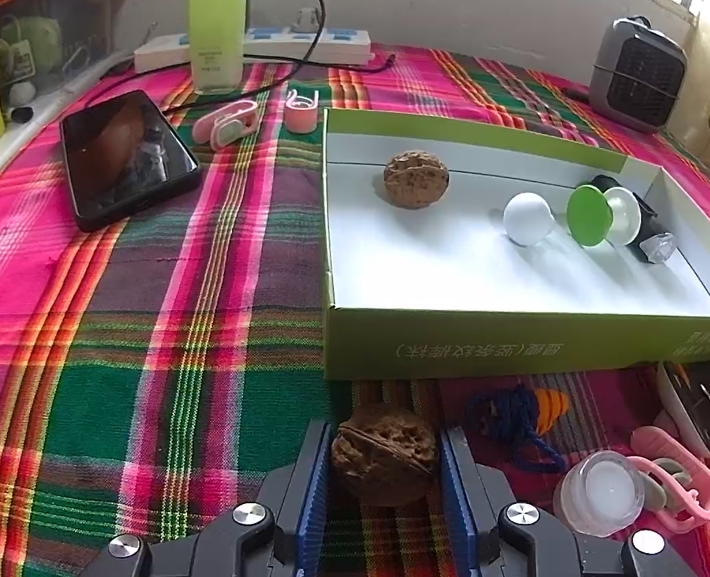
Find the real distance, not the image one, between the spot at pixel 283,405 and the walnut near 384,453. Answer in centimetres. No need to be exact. 4 centimetres
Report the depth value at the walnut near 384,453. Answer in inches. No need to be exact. 4 inches
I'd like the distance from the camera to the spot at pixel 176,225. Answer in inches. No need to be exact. 8 inches
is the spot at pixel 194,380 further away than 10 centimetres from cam yep
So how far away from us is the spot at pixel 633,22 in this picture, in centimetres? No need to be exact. 34 centimetres
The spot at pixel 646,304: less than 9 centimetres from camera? nope
